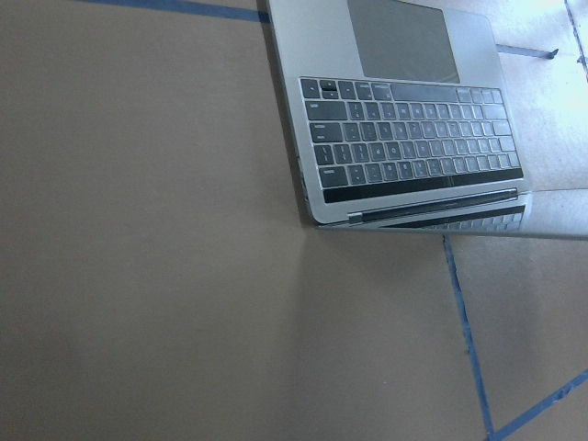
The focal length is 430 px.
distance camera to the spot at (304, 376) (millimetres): 304
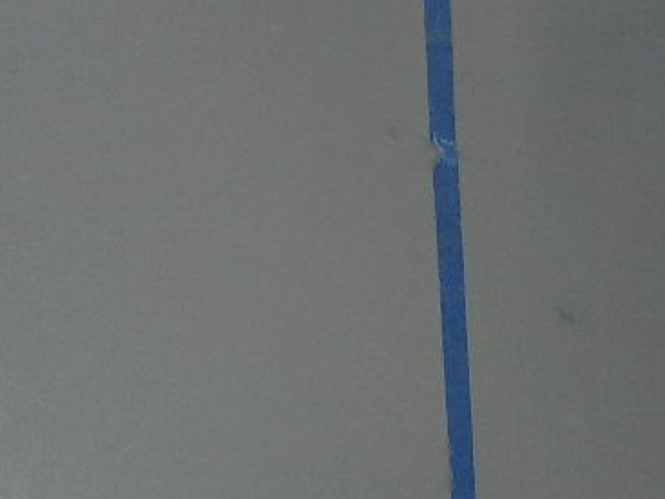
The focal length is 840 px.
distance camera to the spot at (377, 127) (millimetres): 328
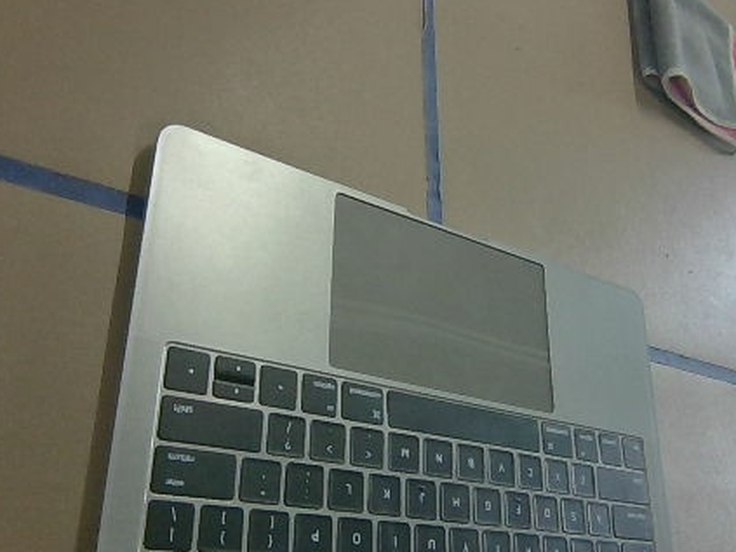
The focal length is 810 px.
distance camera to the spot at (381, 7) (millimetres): 456
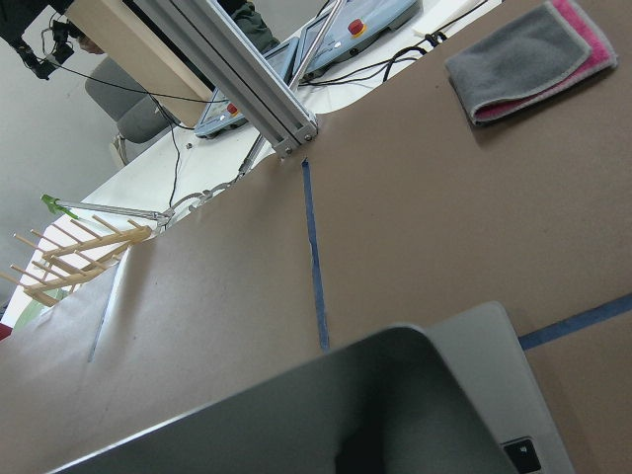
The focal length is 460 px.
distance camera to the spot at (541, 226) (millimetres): 343
